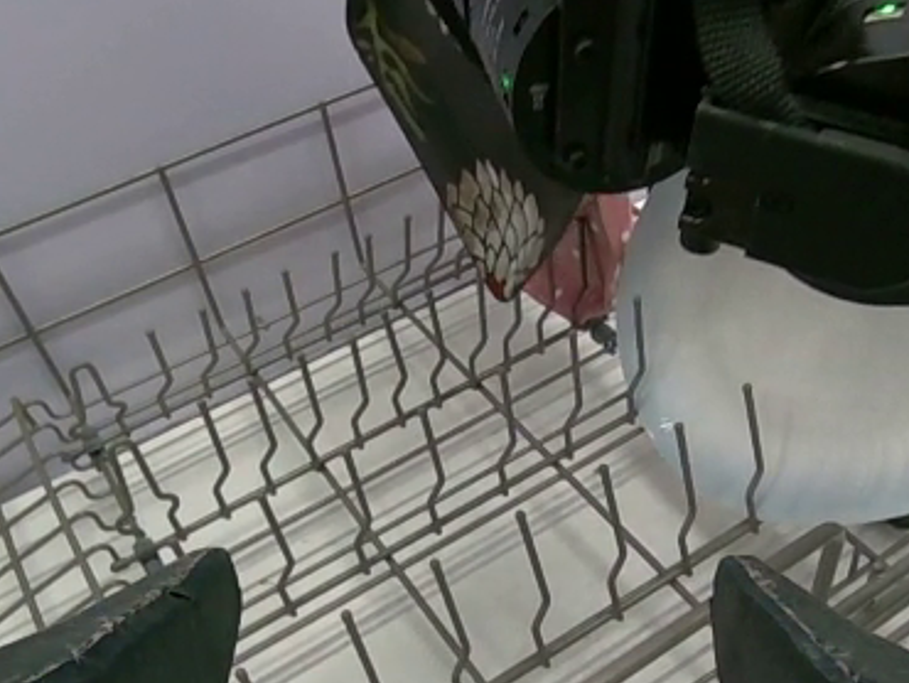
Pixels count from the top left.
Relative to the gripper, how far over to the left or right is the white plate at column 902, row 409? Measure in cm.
Something like 17.4 cm to the right.

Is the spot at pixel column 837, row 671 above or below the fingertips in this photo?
The spot at pixel column 837, row 671 appears below the fingertips in the photo.

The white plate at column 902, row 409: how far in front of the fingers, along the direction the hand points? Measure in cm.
Around 19.9 cm forward.

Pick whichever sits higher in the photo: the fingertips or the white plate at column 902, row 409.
In the photo, the white plate at column 902, row 409 appears higher than the fingertips.

